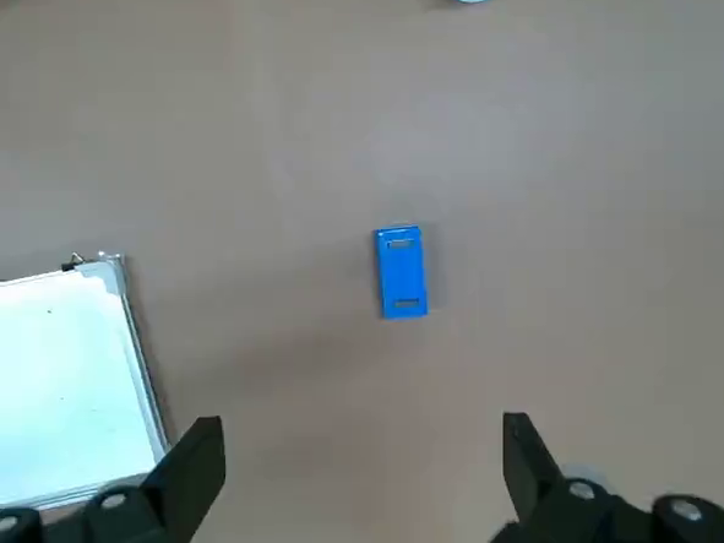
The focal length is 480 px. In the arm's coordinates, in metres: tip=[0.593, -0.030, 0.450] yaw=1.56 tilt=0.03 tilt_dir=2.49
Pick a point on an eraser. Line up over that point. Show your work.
Eraser: at (401, 273)
Spot straight below the gripper: (381, 267)
Offset right in the image ≈ 0.023 m
Offset up in the image ≈ -0.009 m
Image right, in the arm's axes = (cos(yaw), sin(yaw)) = (cos(1.56), sin(1.56)) = (0.011, 1.000)
Image up, in the arm's axes = (-sin(yaw), cos(yaw)) = (-1.000, 0.011)
Move = offset right × image right + offset up × image up = 0.023 × (0.011, 1.000) + (-0.009) × (-1.000, 0.011) = (0.009, 0.023) m
Goal = tip + move = (0.593, -0.030) + (0.009, 0.023) = (0.602, -0.007) m
Distance to move = √(0.009² + 0.023²) = 0.025 m
Lined up to begin with (within 0.02 m)? 0.025 ≥ 0.02, so no
